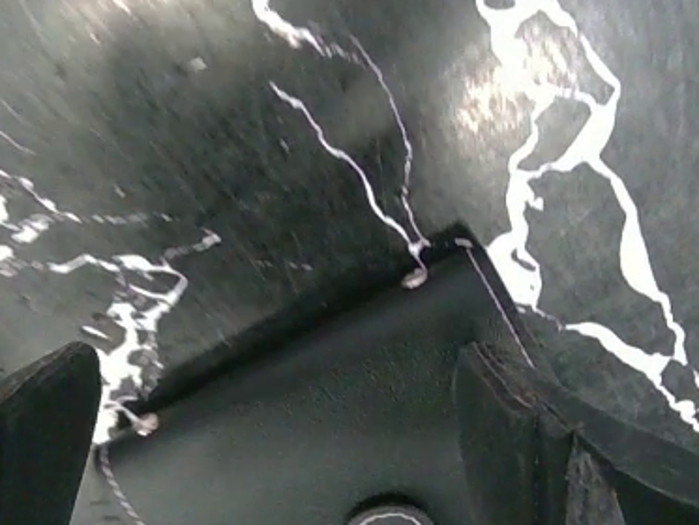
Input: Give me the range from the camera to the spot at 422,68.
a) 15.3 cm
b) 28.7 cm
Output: a)
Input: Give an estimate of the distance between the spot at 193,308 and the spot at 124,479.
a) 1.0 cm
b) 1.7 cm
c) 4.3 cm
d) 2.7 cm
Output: c)
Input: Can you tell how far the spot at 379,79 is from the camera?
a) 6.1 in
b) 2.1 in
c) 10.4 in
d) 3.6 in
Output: a)
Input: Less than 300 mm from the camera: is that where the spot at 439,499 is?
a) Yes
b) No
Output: a)
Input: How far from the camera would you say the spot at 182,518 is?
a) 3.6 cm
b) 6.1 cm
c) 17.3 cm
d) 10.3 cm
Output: c)
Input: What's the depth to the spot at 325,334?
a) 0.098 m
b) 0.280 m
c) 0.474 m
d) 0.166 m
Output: d)
